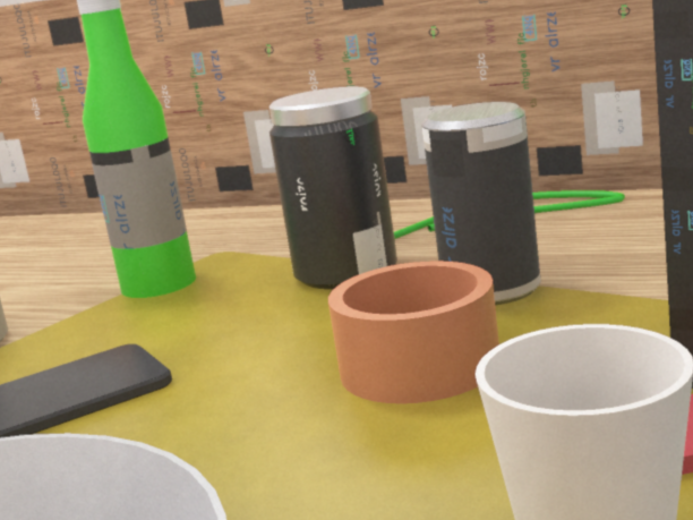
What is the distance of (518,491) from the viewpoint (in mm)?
360

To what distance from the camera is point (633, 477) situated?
1.108ft

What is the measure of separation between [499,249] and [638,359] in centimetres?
25.9

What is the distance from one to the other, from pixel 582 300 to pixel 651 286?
0.050 meters

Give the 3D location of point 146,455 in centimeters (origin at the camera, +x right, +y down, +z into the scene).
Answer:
(-8.5, 8.3, 42.9)

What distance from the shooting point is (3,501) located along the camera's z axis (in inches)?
17.85

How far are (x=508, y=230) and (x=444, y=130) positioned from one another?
7.5cm

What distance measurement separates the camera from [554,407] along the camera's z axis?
0.399 meters

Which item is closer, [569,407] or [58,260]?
[569,407]

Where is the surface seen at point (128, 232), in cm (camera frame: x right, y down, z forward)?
(-16.4, -2.0, 76.1)

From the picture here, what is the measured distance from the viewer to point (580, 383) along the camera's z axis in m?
0.398

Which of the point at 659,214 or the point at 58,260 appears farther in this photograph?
the point at 58,260

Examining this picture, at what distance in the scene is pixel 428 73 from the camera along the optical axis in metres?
0.971

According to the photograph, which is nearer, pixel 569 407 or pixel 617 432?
pixel 617 432

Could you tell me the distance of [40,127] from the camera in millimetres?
1162

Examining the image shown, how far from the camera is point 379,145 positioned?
722 millimetres

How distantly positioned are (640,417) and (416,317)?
20.3cm
